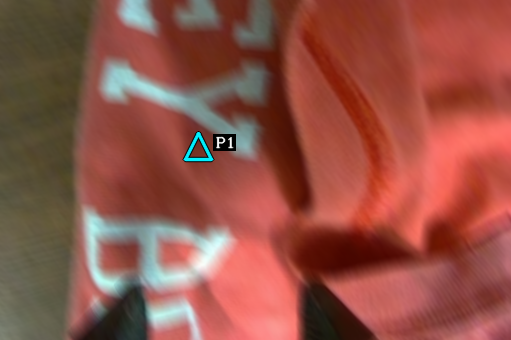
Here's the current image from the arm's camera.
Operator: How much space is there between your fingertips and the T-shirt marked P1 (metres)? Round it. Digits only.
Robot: 0.04
